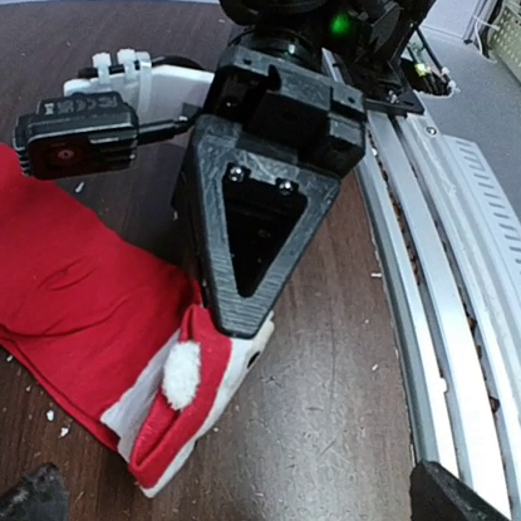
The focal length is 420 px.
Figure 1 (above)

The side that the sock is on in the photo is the left.
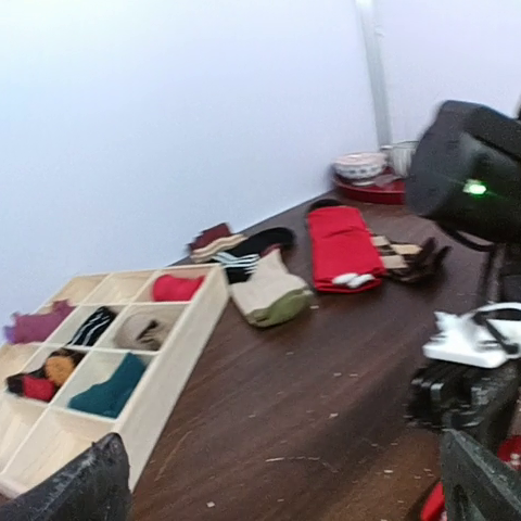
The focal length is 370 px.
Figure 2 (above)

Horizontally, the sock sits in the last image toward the right.
